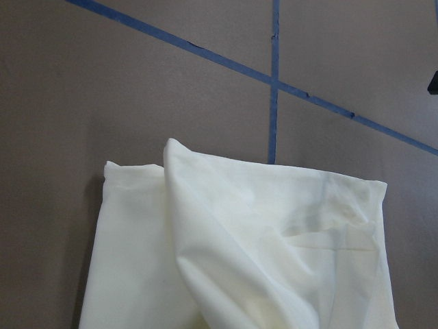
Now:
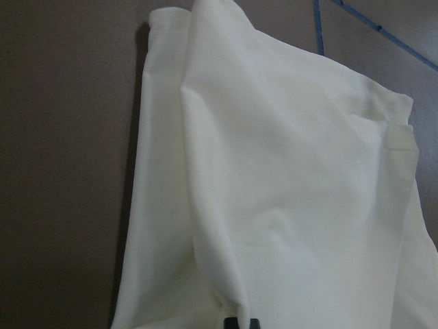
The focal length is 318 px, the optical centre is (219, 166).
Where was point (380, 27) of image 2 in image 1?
[353, 114]
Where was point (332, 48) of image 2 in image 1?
[289, 145]
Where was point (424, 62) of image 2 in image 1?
[410, 142]
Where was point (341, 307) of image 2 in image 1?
out of view
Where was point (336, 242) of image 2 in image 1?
out of view
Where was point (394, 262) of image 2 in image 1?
out of view
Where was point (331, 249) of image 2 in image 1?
out of view
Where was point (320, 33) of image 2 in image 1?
[275, 132]
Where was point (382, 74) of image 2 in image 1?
[351, 164]
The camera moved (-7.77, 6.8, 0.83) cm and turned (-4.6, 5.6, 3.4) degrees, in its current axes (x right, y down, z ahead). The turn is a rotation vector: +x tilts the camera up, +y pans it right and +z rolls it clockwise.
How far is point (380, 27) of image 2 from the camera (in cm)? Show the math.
Match in image 1: (353, 114)
Lens distortion: small
With the camera's turn undone = (353, 114) rotated by (4.6, -5.6, -3.4) degrees = (316, 83)
Parallax in x = 316 - 380 = -64 px
Pixels from centre = 316 - 219 = 97 px
Depth = (focal length * move right - pixels from centre * move ahead) / parallax = (318 * (-7.77) - 97 * 0.83) / (-64) = (-2470.86 - 80.51) / (-64) = -2551.37 / (-64) = 39.9 cm
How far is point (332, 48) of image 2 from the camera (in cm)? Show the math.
Match in image 1: (289, 145)
Lens distortion: small
With the camera's turn undone = (289, 145) rotated by (4.6, -5.6, -3.4) degrees = (255, 117)
Parallax in x = 255 - 332 = -77 px
Pixels from centre = 255 - 219 = 36 px
Depth = (focal length * move right - pixels from centre * move ahead) / parallax = (318 * (-7.77) - 36 * 0.83) / (-77) = (-2470.86 - 29.88) / (-77) = -2500.74 / (-77) = 32.5 cm
